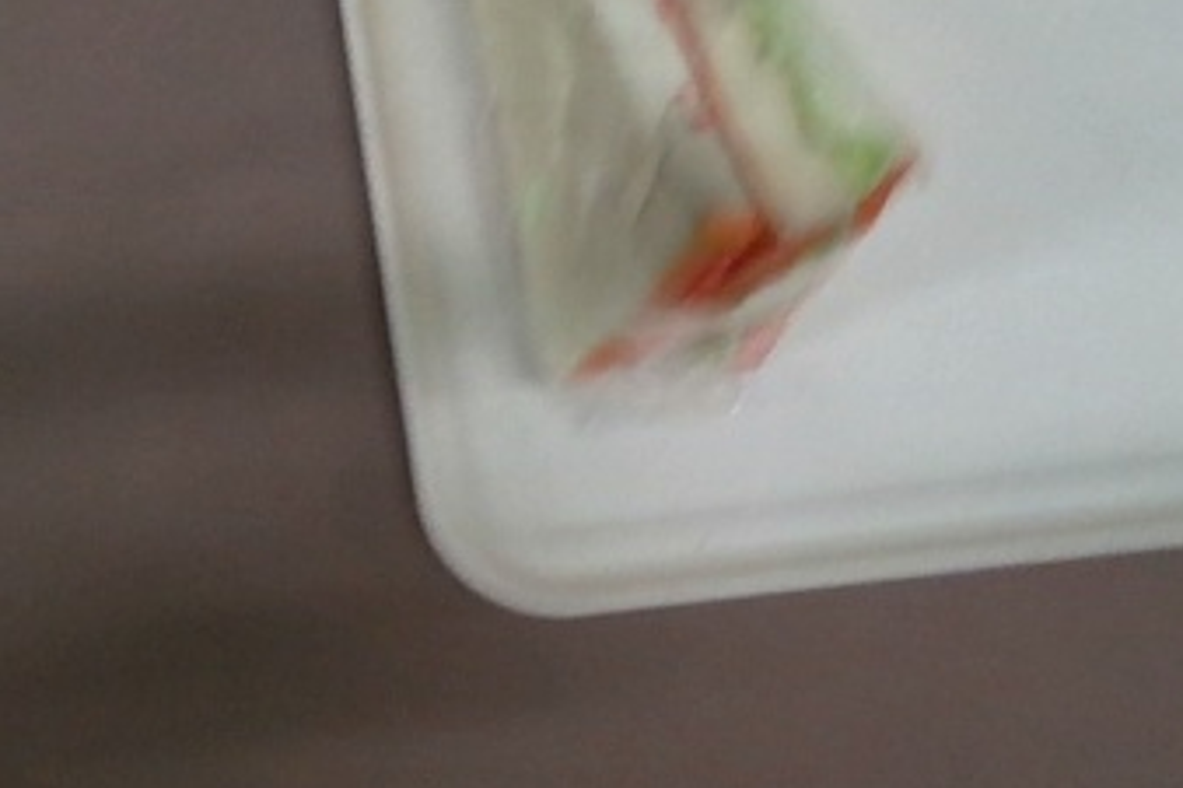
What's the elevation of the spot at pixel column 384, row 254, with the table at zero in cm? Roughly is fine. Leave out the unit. 0
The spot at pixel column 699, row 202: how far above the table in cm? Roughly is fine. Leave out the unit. 6
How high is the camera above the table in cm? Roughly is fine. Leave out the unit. 32
